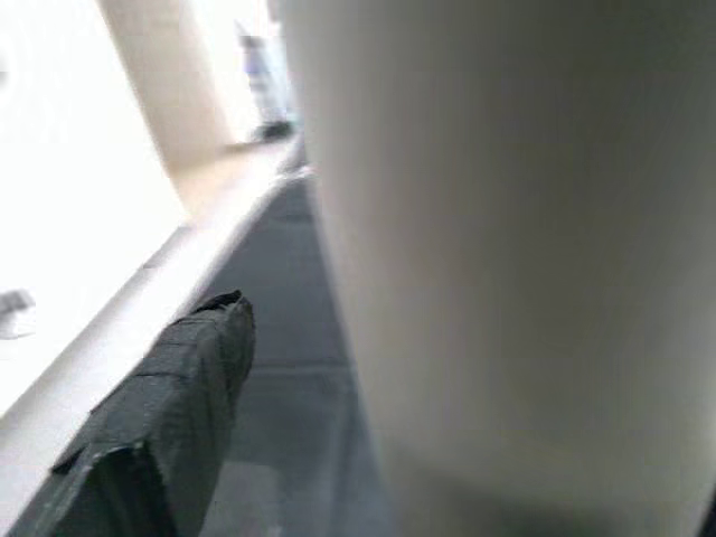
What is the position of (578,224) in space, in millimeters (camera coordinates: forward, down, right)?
(35, -3, 18)

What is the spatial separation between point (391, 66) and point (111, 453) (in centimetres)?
5.6

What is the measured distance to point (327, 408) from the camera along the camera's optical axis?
0.789ft

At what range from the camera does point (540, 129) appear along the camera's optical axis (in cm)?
3.2

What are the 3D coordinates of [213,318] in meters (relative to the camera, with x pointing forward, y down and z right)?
(0.088, 0.011, -0.027)

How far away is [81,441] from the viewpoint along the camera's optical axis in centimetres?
5.8

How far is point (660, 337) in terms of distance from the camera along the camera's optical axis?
1.59 inches

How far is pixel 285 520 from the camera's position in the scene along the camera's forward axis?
0.624 ft

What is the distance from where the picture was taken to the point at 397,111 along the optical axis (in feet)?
0.122

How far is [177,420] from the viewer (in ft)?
0.212

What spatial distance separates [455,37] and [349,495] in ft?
0.662

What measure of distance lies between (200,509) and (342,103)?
6.3cm

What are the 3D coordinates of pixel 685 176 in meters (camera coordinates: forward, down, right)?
(0.032, -0.006, 0.024)

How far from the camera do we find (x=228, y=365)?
0.270 ft

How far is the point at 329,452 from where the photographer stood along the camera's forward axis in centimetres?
21.6

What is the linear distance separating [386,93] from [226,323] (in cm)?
6.3
